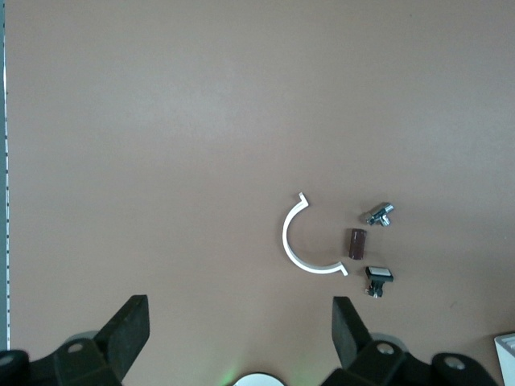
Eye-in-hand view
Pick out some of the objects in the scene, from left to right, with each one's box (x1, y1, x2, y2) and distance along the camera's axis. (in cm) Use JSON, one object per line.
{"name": "white curved plastic part", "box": [282, 192, 348, 276], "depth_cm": 66.3}
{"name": "dark brown cylinder", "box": [348, 228, 366, 260], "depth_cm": 64.6}
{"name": "black plastic part", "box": [365, 267, 393, 298], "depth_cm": 66.5}

